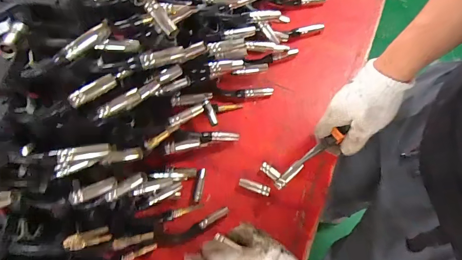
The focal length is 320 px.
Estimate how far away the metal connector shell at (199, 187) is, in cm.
53.7
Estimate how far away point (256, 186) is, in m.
0.54
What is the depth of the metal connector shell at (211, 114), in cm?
53.4
